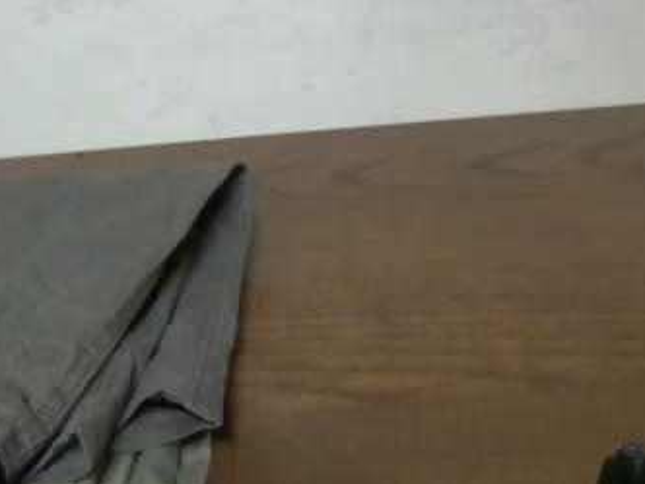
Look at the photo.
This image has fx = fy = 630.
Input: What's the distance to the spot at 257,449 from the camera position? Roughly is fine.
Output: Around 292 millimetres.
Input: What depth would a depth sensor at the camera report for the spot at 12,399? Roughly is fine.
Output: Around 250 millimetres.
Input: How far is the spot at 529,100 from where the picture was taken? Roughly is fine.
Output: Around 594 millimetres.
